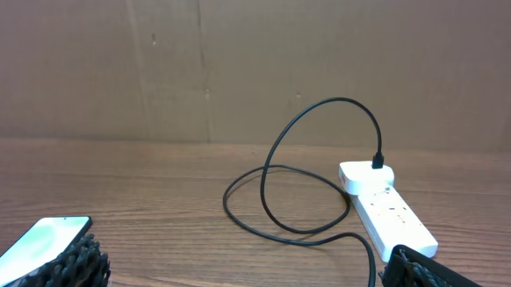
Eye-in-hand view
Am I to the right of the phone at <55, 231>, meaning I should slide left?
Yes
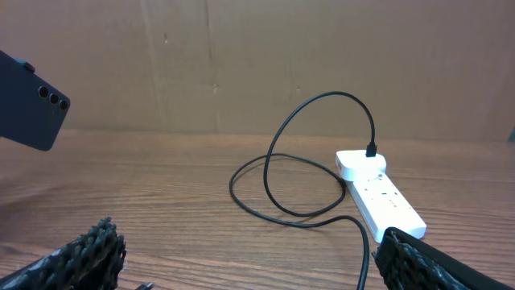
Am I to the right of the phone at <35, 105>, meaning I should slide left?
Yes
